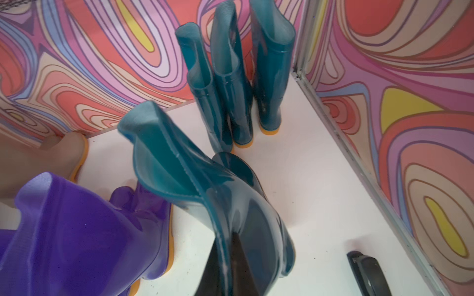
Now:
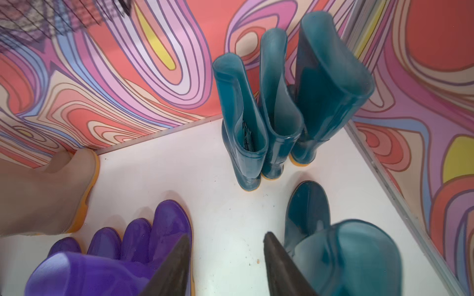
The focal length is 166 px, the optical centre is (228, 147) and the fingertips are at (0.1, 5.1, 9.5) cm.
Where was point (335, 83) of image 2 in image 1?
[272, 40]
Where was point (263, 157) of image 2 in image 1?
[212, 98]
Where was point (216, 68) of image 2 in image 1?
[179, 35]
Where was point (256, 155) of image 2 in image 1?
[203, 92]
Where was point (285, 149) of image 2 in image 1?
[231, 90]
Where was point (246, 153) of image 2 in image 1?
[198, 93]
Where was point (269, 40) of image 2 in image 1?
[223, 11]
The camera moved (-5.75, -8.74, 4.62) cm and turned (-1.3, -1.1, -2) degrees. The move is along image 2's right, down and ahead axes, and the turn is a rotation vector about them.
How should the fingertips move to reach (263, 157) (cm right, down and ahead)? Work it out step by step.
Match in image 1: (212, 98)
Lens distortion: small, but non-square pixels can throw off triangulation
Estimated depth ≈ 20.2 cm
Right of the camera = (x - centre x) · depth / focal length = (263 - 228) · 20.2 / 166 = 4.3 cm
Down from the camera = (y - centre y) · depth / focal length = (157 - 147) · 20.2 / 166 = 1.2 cm
From the fingertips = (right, down, depth) - fingertips = (4.3, 1.2, 20.2) - (0.1, 5.1, 9.5) = (4.2, -3.9, 10.7) cm
Between the fingers? no
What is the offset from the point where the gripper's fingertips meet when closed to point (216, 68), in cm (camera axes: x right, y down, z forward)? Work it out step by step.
Match in image 1: (179, 35)
Lens distortion: small, but non-square pixels can throw off triangulation
Estimated depth ≈ 24.6 cm
Right of the camera ≈ -1.9 cm
Down from the camera ≈ -10.9 cm
From the fingertips = (right, down, depth) - fingertips = (-1.9, -10.9, 24.6) - (0.1, 5.1, 9.5) = (-2.0, -16.0, 15.1) cm
Between the fingers? no
